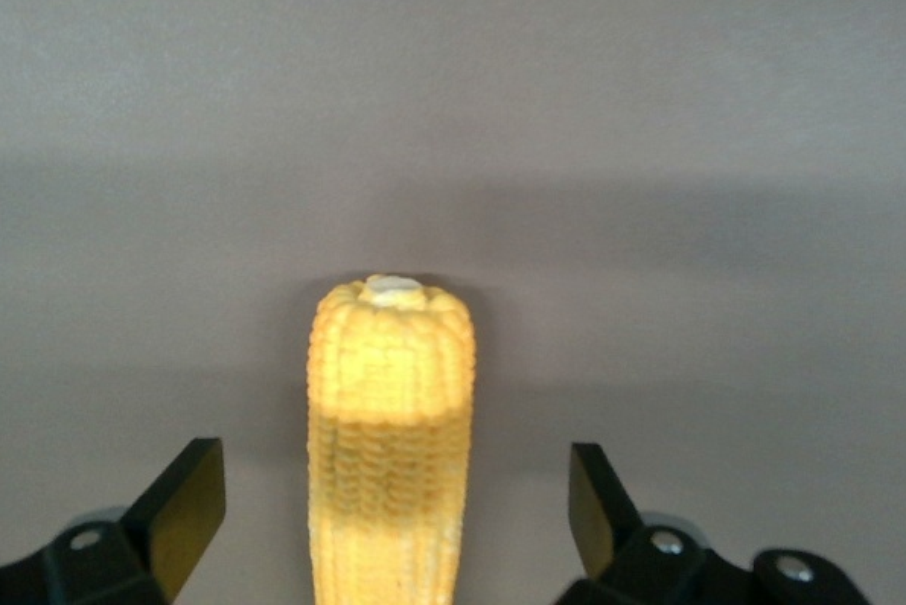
Question: Report the horizontal and vertical correction that brings the gripper in line with the yellow-orange corn cob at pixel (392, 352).
1. left 3 millimetres / down 30 millimetres
2. left 3 millimetres / up 30 millimetres
Answer: 2.

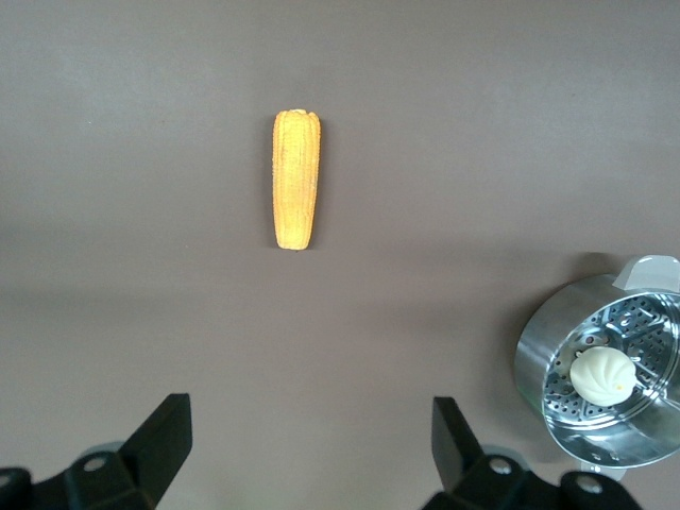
Question: Report the horizontal and vertical correction that brings the gripper in line with the yellow-orange corn cob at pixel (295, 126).
1. left 36 millimetres / down 164 millimetres
2. right 36 millimetres / down 164 millimetres
3. left 36 millimetres / up 164 millimetres
4. right 36 millimetres / up 164 millimetres
Answer: 3.

